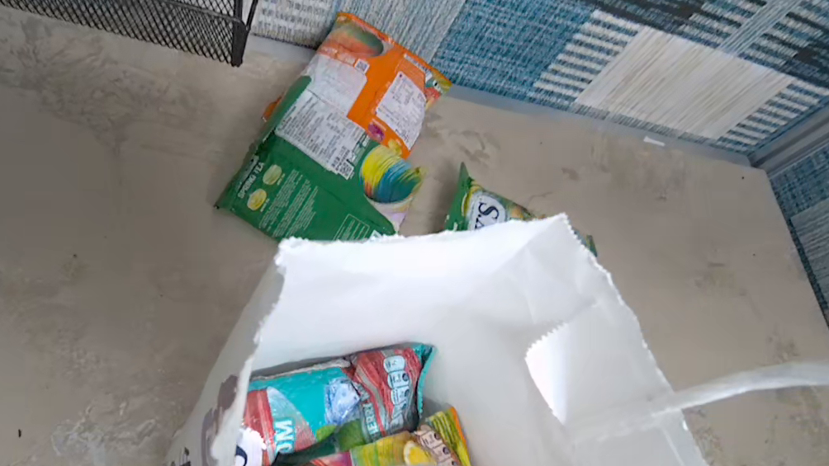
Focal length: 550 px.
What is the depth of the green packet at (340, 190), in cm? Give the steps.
Physical size ≈ 13.5 cm
Edge pixels: (258, 139), (397, 226)
Size in pixels = √((397 - 258)² + (226 - 139)²) = 164 px
Distance from the camera = focal length × physical size / size in pixels = 550 × 13.5 / 164 = 45.3 cm
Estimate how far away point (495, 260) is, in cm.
23.6
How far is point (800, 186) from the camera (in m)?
0.79
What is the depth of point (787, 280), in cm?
71.0
